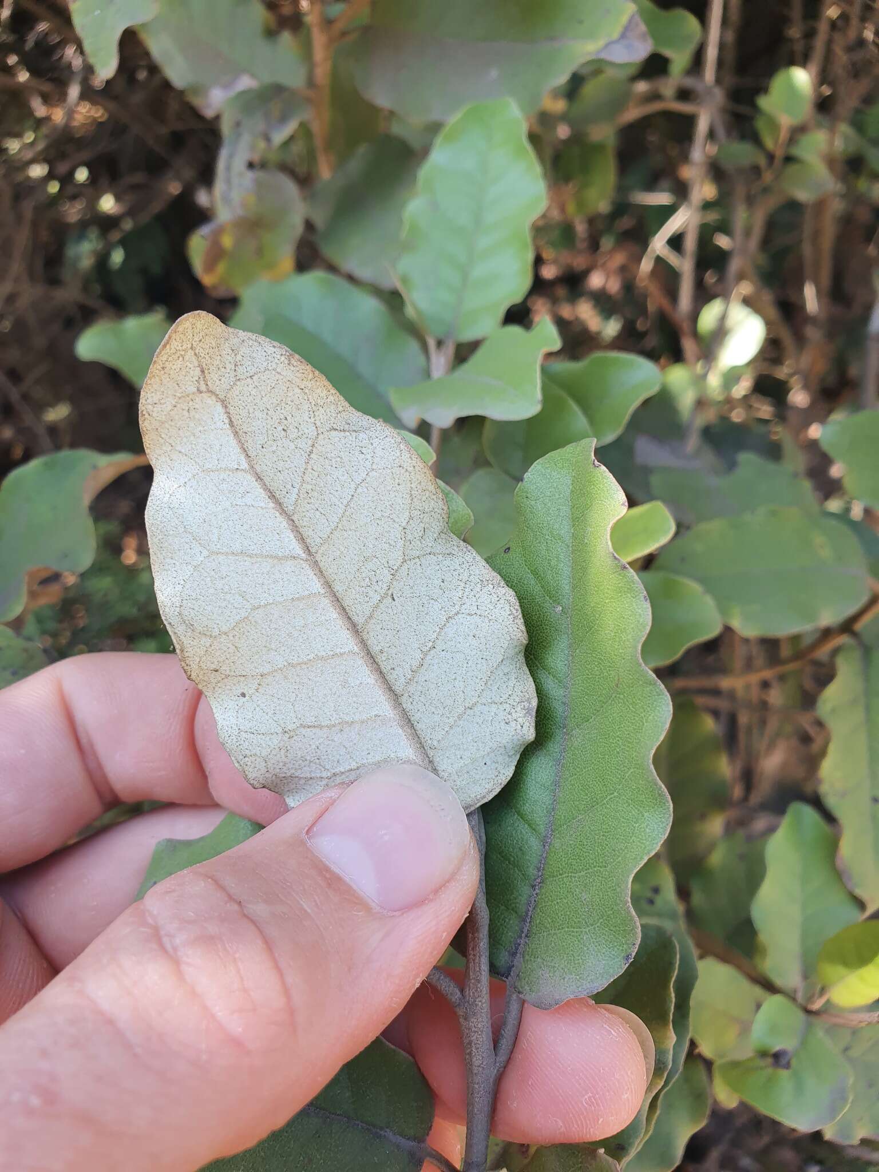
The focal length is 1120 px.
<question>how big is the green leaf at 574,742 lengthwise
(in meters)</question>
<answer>I'd put the green leaf at 574,742 at 0.057 m.</answer>
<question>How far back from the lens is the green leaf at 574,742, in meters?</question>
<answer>About 0.116 m.</answer>
